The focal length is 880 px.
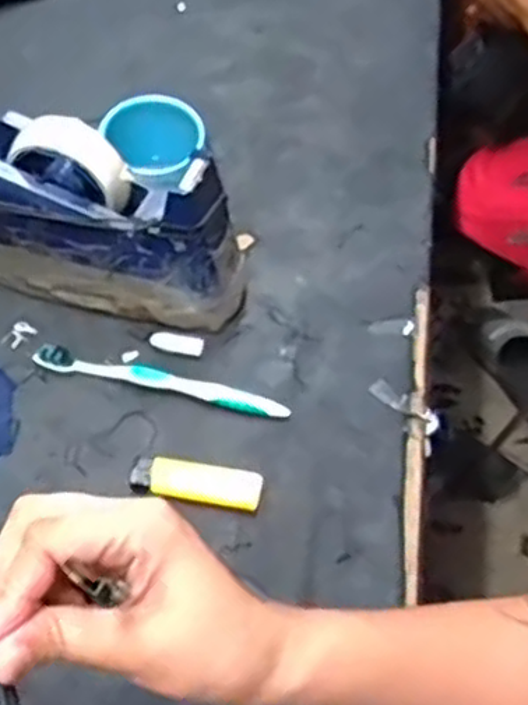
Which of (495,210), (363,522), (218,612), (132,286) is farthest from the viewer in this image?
(495,210)

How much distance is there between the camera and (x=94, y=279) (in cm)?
61.4

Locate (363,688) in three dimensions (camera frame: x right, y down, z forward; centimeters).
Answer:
(3.8, 13.1, 34.3)

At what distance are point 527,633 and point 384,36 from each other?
0.618m

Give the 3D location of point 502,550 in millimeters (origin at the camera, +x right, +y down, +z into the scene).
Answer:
(365, 310, 1411)

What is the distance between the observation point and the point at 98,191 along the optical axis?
1.910 feet

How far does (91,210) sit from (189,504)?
8.08 inches

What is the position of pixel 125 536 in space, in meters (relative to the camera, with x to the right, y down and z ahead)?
(-0.050, 0.066, 0.306)

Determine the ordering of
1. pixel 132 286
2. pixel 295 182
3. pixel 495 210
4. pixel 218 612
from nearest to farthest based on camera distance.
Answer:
pixel 218 612 → pixel 132 286 → pixel 295 182 → pixel 495 210

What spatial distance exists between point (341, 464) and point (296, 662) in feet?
0.759

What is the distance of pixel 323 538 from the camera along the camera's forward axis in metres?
0.528

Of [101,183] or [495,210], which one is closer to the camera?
[101,183]

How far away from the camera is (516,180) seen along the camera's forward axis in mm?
989

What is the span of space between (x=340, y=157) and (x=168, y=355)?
0.247m

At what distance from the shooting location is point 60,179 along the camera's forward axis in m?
0.581

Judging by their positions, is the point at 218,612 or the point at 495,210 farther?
the point at 495,210

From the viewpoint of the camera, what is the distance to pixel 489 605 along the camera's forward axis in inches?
15.25

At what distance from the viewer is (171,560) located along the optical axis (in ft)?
1.011

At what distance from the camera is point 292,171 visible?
73.1 cm

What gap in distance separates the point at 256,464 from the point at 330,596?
9.5 cm

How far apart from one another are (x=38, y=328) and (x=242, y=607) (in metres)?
0.360

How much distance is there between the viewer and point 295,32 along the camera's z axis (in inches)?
33.45
